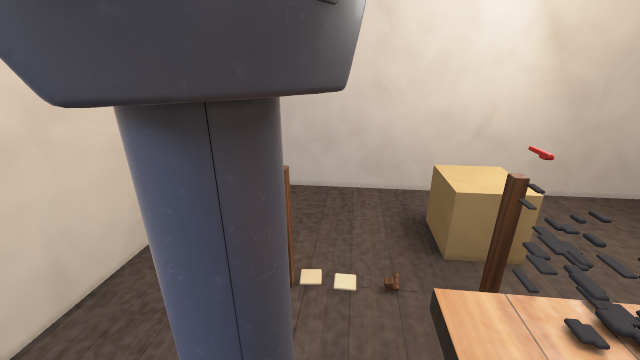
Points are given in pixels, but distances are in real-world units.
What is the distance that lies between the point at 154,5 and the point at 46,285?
1.70 metres

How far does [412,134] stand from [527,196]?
3.881 feet

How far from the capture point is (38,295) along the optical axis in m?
1.24

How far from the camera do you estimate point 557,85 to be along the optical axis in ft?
7.50

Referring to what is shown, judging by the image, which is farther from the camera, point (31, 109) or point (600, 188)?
point (600, 188)

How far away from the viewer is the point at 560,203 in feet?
8.05

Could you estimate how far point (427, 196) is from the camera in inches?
102.45

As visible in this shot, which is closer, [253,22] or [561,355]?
[253,22]

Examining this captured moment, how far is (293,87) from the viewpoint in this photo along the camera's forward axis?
220mm

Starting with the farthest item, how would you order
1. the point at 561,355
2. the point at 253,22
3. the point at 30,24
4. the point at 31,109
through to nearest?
the point at 31,109
the point at 561,355
the point at 253,22
the point at 30,24

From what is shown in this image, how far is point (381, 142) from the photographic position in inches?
103.33

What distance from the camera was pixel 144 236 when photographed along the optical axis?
1.86 meters

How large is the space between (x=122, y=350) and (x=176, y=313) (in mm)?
1249

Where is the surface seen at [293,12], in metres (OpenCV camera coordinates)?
(-0.019, -0.121, 0.203)

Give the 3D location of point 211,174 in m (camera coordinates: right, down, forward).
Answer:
(-0.090, -0.005, 0.234)

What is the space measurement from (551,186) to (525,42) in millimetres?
1297

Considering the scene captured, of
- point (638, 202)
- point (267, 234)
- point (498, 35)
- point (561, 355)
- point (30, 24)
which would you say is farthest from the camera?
point (638, 202)

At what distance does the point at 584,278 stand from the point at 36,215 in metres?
1.84

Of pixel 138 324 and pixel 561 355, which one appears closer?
pixel 561 355

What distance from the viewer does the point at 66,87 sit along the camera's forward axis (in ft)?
0.48

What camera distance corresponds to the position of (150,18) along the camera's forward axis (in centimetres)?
15.4

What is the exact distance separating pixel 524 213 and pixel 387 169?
1274 mm

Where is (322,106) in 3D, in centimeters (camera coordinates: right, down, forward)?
(2.3, -67.0, 257.3)
